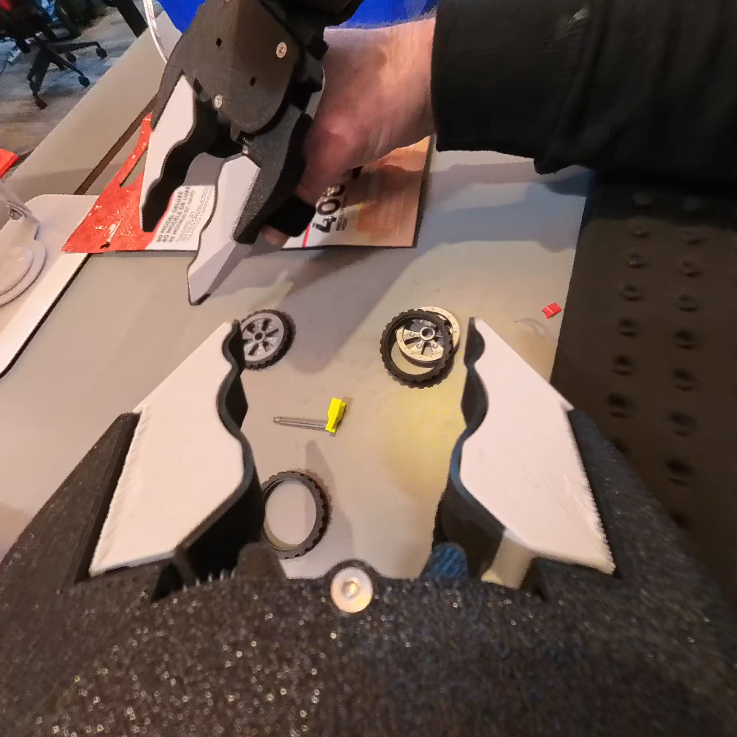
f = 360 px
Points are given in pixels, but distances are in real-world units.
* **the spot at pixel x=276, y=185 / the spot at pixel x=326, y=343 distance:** 4 in
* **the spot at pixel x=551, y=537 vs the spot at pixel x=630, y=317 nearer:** the spot at pixel x=551, y=537
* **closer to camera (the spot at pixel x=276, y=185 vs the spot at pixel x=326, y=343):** the spot at pixel x=276, y=185
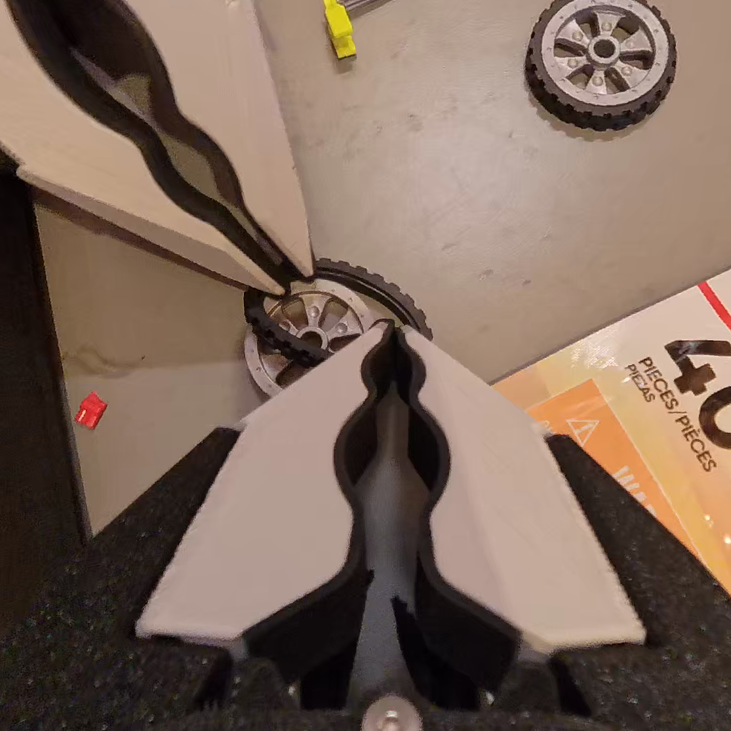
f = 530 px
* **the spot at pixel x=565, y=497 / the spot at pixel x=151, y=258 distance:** 6 in
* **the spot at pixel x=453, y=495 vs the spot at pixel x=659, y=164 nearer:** the spot at pixel x=453, y=495
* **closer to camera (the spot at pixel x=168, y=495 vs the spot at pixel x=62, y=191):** the spot at pixel x=168, y=495
